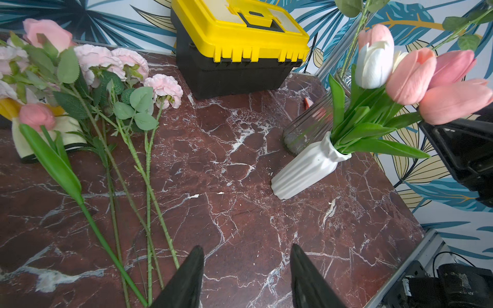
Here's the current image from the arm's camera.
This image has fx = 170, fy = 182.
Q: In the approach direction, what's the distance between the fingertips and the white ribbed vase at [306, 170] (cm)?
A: 20.7cm
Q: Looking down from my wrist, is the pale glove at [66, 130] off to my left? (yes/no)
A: yes
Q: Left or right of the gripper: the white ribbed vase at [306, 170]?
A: right
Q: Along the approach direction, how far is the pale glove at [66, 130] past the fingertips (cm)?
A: 20.6cm
